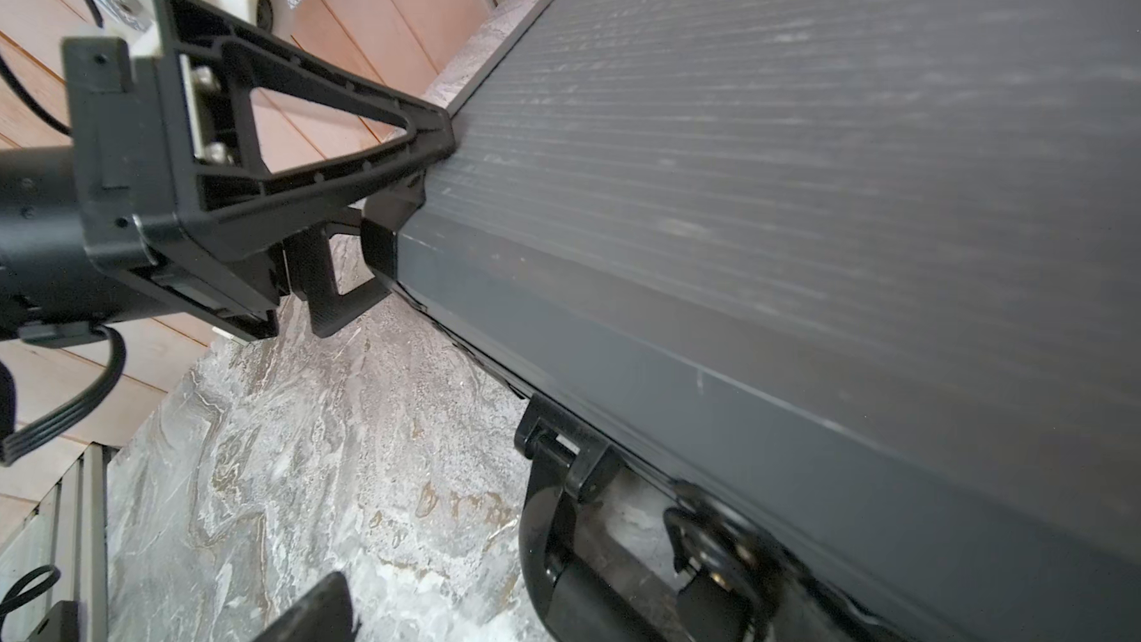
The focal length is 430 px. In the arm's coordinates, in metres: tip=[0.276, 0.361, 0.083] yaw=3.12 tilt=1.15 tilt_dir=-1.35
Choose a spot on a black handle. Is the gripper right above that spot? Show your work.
Black handle: at (607, 625)
Spot straight below the gripper: (640, 622)
Error right in the image ~ -0.009 m
Error up in the image ~ 0.000 m
Image right, in the arm's axes = (cos(yaw), sin(yaw)) = (cos(3.12), sin(3.12)) = (-1.000, 0.022)
Image up, in the arm's axes = (-sin(yaw), cos(yaw)) = (-0.022, -1.000)
Move = error right * image right + error up * image up = -0.009 * (-1.000, 0.022) + 0.000 * (-0.022, -1.000) = (0.009, 0.000) m
Goal = tip + move = (0.276, 0.361) + (0.009, 0.000) = (0.285, 0.361) m
Distance to move = sqrt(0.009**2 + 0.000**2) = 0.009 m
Lined up (within 0.02 m)? 0.009 < 0.02, so yes
